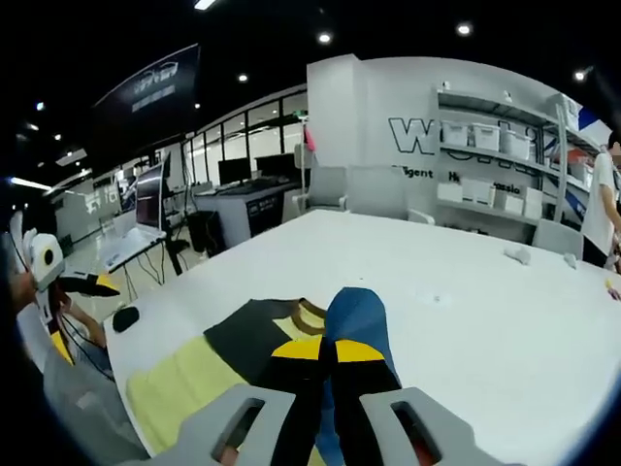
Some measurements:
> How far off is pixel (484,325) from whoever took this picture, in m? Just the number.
0.311
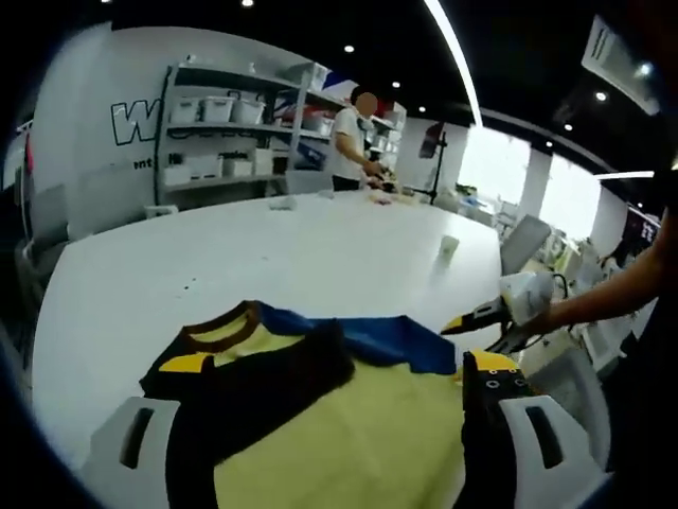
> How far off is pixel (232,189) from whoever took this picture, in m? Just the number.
2.493
